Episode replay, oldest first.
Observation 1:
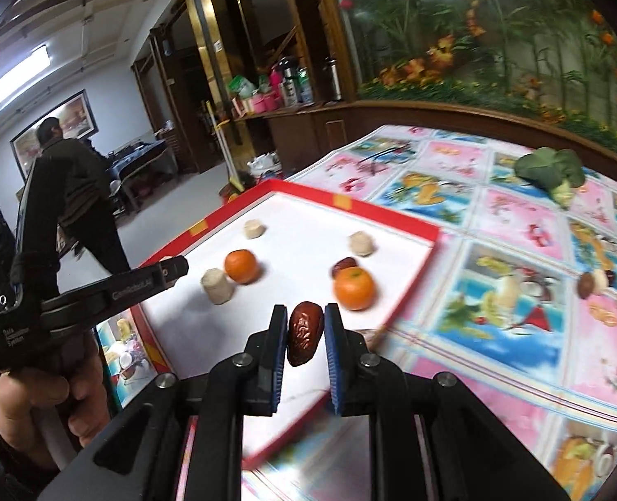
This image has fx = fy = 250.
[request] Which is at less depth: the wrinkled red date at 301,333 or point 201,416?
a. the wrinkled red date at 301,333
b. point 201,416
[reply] b
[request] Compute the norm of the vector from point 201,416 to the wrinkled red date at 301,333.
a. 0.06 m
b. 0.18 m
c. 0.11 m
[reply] a
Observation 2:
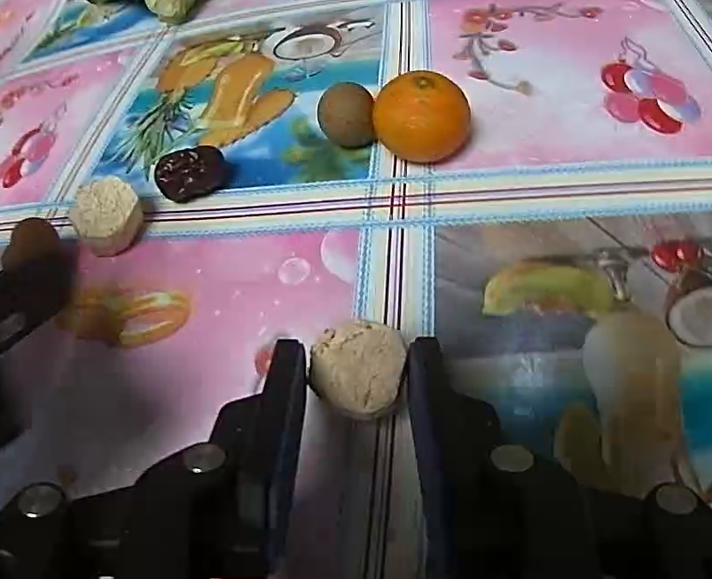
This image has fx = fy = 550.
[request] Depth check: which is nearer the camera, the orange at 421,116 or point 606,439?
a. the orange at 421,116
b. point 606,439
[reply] b
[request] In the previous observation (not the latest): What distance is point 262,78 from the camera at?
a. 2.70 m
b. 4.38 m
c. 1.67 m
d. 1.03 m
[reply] c
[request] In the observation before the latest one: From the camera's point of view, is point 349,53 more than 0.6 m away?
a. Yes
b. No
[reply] a
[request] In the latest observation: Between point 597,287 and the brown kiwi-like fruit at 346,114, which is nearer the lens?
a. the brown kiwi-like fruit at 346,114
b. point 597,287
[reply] b
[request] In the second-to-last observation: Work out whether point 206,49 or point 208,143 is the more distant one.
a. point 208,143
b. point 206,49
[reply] a
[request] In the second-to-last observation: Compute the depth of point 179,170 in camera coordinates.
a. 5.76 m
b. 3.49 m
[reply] b
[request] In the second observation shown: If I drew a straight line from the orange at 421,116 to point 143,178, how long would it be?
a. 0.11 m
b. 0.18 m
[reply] a
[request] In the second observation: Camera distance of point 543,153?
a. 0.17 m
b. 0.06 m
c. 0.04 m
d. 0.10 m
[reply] a
